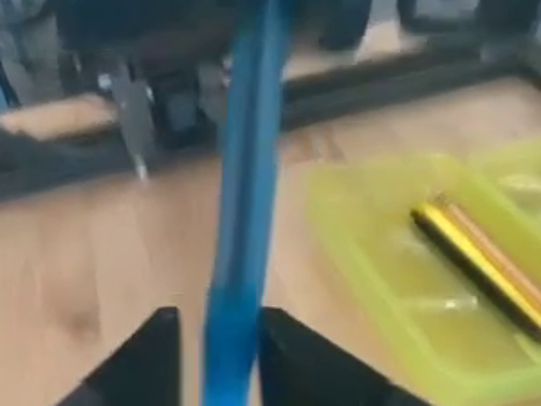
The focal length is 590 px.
From where the camera sits, does the spot at pixel x=145, y=116 lie nearer than the yellow-green supply box at pixel x=458, y=289?
1: No
2: Yes
Answer: 1
Looking from the camera, how much further away is the spot at pixel x=403, y=55 than the yellow-and-orange pencil at pixel x=495, y=273?
1: 263 millimeters
2: 121 millimeters
3: 1253 millimeters
4: 574 millimeters
Answer: 1
the spot at pixel x=300, y=4 or the spot at pixel x=55, y=278 nearer to camera
1: the spot at pixel x=300, y=4
2: the spot at pixel x=55, y=278
Answer: 1
What's the distance from my viewpoint to the spot at pixel x=296, y=136?
1: 631 millimeters
2: 336 millimeters
Answer: 1
When you look at this picture and think about how far things are from the camera, which would you say is nearer, the spot at pixel x=143, y=347 or the spot at pixel x=478, y=352?
1: the spot at pixel x=478, y=352
2: the spot at pixel x=143, y=347
Answer: 2
Roughly how far is the spot at pixel x=55, y=278 from the yellow-and-orange pencil at pixel x=495, y=273 in the actual scene?
1: 661 millimeters
2: 343 millimeters
Answer: 2
Judging from the image, how far is the yellow-green supply box at pixel x=458, y=289 from the spot at pixel x=300, y=4?
1: 1563 millimeters
2: 787 millimeters
3: 396 millimeters
4: 3103 millimeters
Answer: 3
